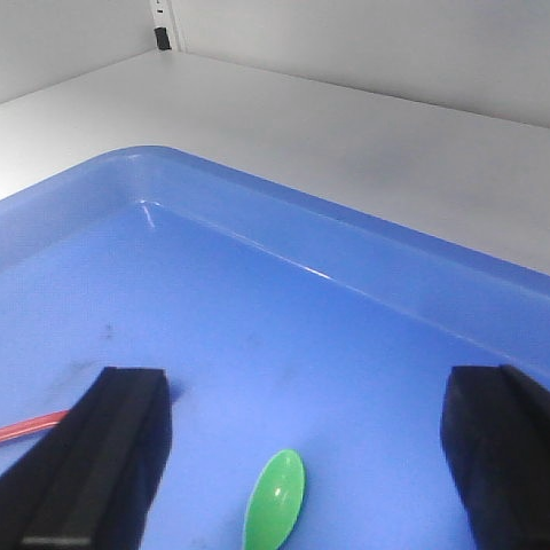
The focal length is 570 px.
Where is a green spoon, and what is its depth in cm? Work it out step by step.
Pixel: (275, 503)
Edge pixels: (252, 494), (299, 510)
Size in pixels = sqrt((299 - 252)^2 + (510 - 494)^2) = 50 px
Actual size ≈ 1.6 cm
Distance from the camera = focal length * actual size / size in pixels = 570 * 1.6 / 50 = 18.2 cm
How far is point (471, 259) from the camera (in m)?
0.23
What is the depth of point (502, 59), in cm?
39.4
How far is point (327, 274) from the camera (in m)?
0.27
